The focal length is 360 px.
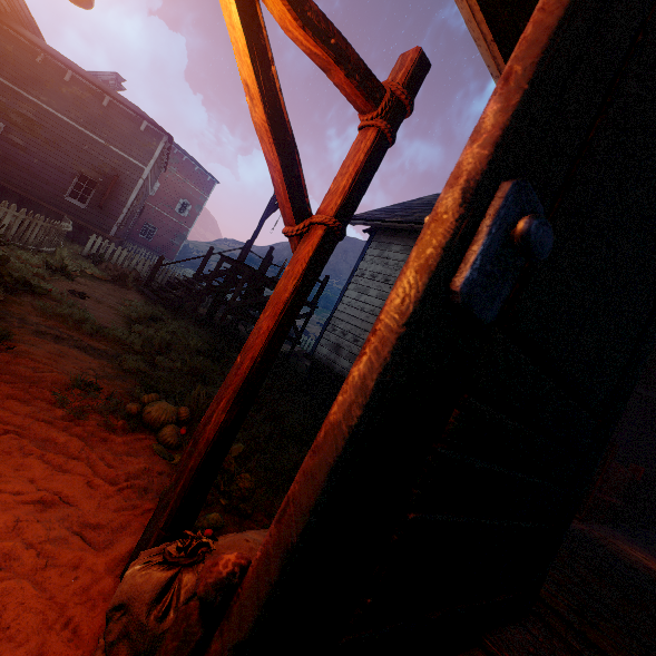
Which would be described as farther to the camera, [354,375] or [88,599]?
[88,599]

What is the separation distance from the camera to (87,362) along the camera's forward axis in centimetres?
456

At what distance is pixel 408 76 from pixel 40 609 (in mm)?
3222

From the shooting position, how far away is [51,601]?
1715 millimetres

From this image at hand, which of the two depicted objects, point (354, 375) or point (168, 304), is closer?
point (354, 375)

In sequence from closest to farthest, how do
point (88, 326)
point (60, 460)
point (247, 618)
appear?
point (247, 618)
point (60, 460)
point (88, 326)

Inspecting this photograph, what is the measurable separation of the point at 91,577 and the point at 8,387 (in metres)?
2.13

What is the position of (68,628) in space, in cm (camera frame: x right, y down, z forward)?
(-115, 134, 165)

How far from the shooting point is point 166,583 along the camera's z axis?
1.53 m

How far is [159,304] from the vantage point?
10634 millimetres

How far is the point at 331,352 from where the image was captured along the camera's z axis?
367 inches

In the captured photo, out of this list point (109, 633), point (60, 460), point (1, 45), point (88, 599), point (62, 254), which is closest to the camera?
point (109, 633)

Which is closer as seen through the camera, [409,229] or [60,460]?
[60,460]

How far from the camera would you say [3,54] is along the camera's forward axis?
15414mm

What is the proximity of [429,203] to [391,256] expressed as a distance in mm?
2628

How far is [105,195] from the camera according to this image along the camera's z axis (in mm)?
17663

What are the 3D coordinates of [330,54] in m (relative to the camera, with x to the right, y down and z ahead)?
(0.01, -1.34, 1.70)

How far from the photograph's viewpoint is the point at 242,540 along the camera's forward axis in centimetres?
227

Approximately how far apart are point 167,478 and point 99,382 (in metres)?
1.76

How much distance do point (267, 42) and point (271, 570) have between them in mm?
2062

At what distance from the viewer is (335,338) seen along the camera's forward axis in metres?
9.41

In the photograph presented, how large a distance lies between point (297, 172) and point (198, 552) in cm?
194

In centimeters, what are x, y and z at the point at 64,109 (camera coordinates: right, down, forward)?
(-1242, -1033, 1666)
